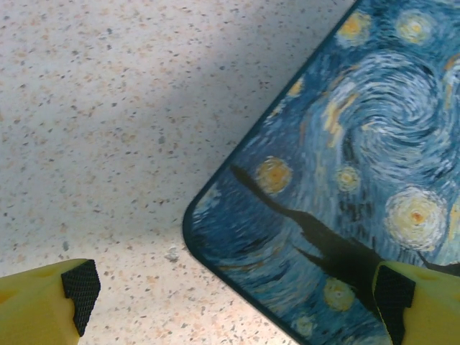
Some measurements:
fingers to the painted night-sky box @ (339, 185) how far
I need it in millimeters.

Approx. 50 mm

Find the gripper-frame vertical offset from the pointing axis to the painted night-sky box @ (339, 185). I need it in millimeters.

22 mm up

